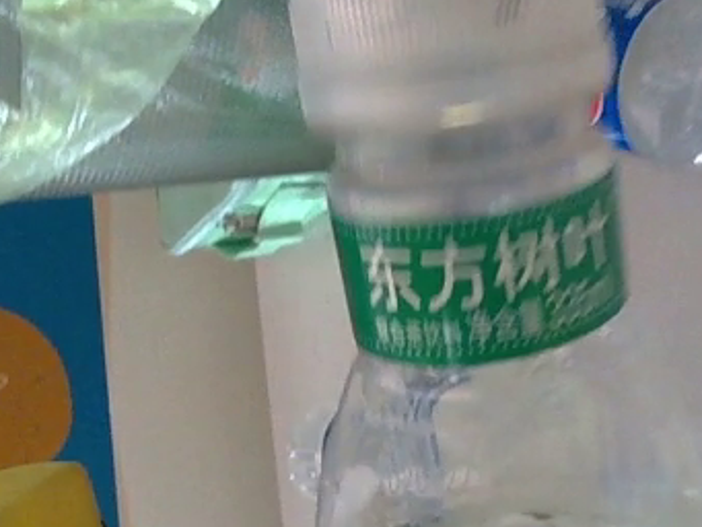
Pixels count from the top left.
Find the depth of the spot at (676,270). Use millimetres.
About 300 millimetres.
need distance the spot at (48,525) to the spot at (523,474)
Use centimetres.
About 5.5 centimetres.
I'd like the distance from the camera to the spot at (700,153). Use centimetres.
About 23.9 centimetres.
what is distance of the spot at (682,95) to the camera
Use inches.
About 9.0 inches.
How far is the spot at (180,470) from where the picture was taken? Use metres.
About 0.784 metres.
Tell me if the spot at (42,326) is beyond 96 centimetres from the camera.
No.
